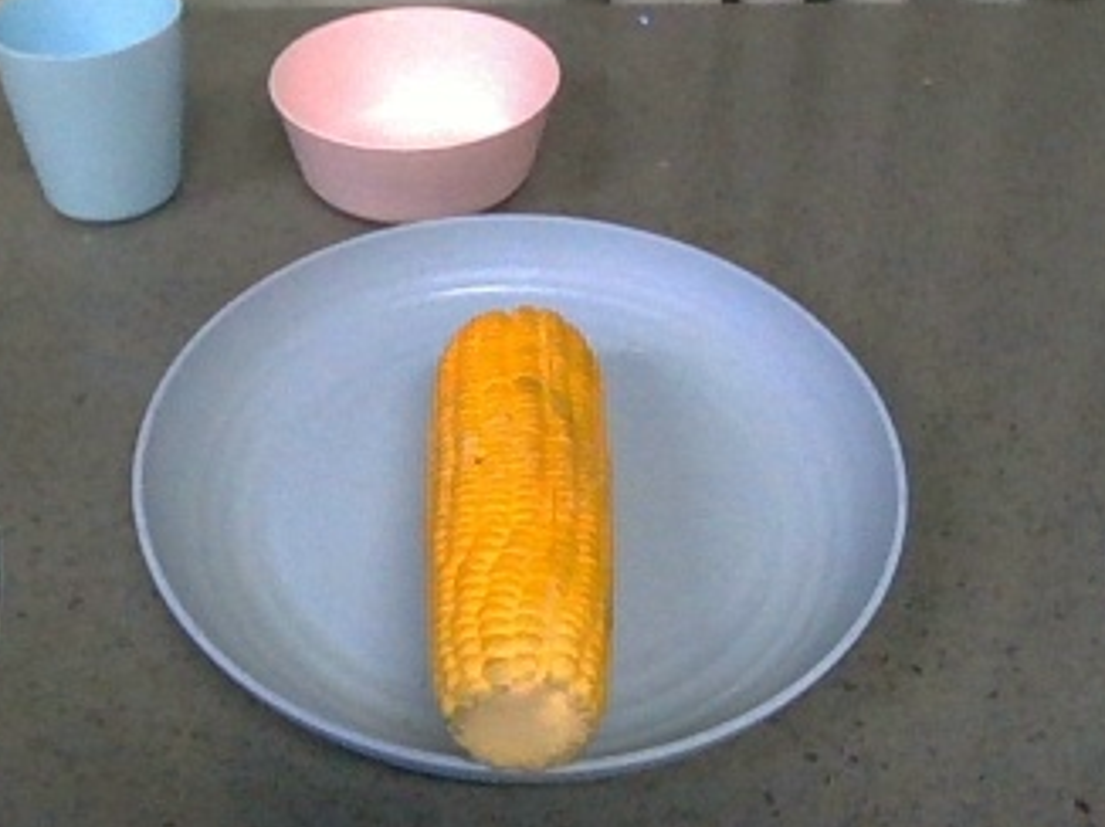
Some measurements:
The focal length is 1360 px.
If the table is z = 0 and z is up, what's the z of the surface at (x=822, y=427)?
2.1 centimetres
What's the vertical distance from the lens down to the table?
30.6 centimetres
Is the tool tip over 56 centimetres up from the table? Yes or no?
No
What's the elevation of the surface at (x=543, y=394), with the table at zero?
5.4 centimetres
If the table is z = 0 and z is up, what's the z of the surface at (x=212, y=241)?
0.0 centimetres
